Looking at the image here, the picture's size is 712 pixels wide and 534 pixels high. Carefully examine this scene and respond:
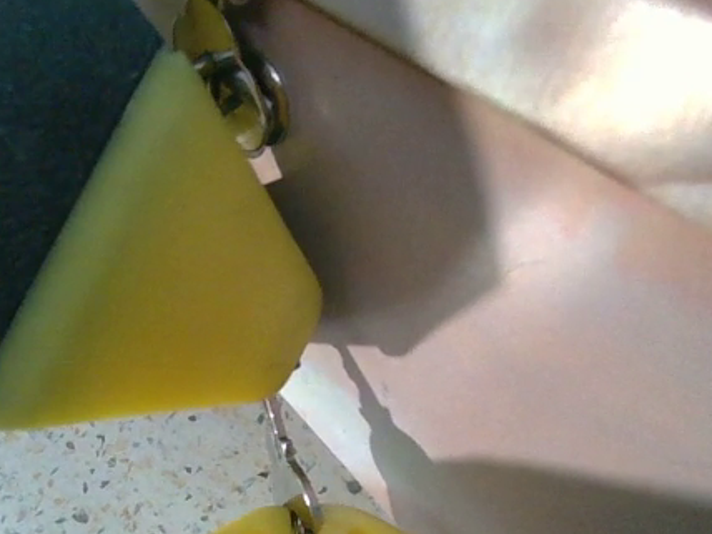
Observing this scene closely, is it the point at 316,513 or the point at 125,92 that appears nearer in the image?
the point at 125,92

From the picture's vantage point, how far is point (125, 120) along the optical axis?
2.17 inches

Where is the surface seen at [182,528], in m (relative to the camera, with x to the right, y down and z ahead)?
(-0.043, 0.065, 0.155)

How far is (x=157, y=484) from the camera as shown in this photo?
162mm

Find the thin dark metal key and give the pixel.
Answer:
(291, 474)

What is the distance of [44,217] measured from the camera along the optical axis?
0.170 feet

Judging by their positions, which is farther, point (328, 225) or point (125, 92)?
point (328, 225)

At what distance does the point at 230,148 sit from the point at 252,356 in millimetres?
27

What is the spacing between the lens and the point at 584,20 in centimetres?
5.9

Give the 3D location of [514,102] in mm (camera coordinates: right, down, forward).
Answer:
(16, -16, 67)

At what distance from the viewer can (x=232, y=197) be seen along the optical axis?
0.221 feet

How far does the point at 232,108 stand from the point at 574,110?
0.050m

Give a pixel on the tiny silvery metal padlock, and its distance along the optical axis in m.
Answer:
(247, 82), 0.092 m

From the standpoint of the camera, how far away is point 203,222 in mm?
64

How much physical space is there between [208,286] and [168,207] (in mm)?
12

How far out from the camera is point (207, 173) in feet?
0.207

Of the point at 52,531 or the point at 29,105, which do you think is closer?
the point at 29,105

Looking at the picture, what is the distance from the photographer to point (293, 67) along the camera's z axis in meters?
0.092

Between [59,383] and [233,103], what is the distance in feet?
0.171
